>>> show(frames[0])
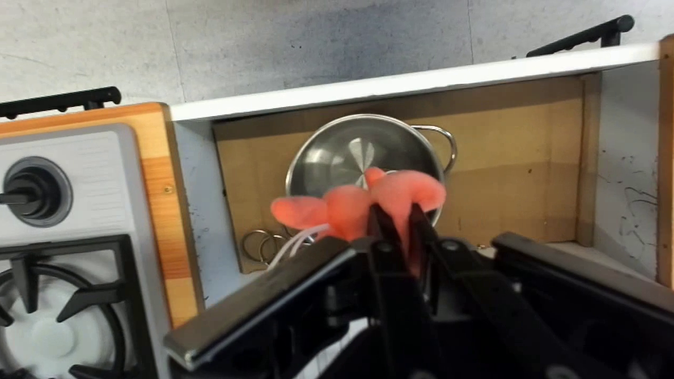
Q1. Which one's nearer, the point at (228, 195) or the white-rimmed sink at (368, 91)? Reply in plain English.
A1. the white-rimmed sink at (368, 91)

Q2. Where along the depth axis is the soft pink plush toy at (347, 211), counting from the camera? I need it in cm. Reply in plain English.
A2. It's 17.3 centimeters away.

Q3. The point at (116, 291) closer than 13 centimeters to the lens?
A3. No.

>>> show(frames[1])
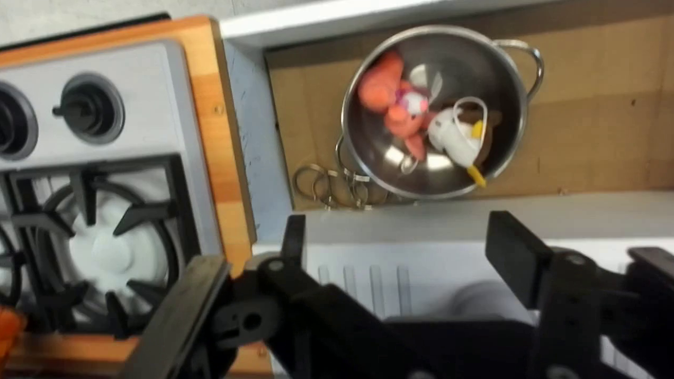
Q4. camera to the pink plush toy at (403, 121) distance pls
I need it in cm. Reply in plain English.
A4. 28.8 centimeters, roughly.

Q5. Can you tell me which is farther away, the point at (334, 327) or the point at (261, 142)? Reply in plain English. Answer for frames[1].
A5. The point at (261, 142), it's more distant.

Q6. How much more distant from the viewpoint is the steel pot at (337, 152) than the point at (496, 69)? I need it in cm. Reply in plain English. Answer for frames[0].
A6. That's about 6.0 centimeters.

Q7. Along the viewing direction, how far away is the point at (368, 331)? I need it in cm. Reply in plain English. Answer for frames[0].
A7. Looks like 8.3 centimeters.

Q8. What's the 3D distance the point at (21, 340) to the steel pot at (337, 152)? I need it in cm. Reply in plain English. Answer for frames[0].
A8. My estimate is 26.9 centimeters.

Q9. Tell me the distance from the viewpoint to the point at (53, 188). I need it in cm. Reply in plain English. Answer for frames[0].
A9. It's about 25.8 centimeters away.

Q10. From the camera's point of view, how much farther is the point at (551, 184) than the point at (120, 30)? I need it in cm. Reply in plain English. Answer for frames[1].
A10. Around 5.8 centimeters, I think.

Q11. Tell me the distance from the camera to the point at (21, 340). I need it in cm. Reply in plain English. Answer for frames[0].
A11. Somewhere near 28.1 centimeters.

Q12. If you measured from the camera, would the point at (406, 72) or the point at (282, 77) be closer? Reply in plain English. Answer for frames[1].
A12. Should be the point at (406, 72).

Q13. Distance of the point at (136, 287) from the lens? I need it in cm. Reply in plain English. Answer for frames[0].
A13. Somewhere near 26.7 centimeters.

